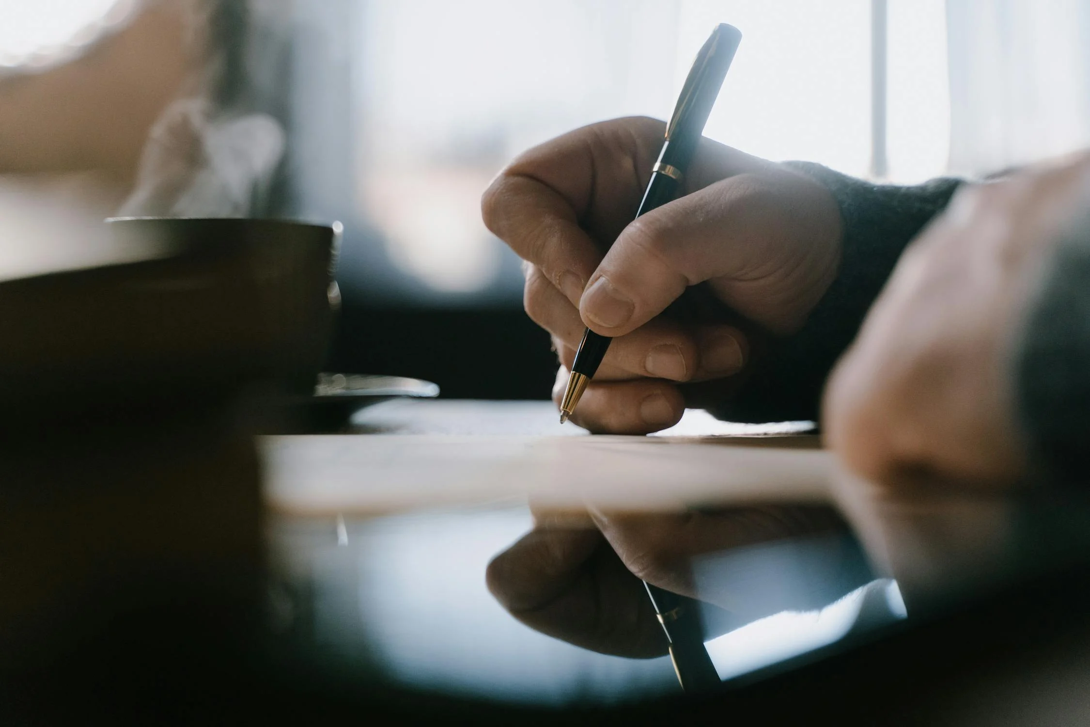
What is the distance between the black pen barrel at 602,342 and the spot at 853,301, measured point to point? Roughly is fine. Just about 9 cm.
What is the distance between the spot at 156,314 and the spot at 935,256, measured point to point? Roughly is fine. Just about 18 cm.
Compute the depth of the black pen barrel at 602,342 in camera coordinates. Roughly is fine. About 32 cm.
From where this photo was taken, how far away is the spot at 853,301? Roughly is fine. Roughly 34 cm.
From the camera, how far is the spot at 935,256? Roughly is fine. About 20 cm.
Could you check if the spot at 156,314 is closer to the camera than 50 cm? Yes
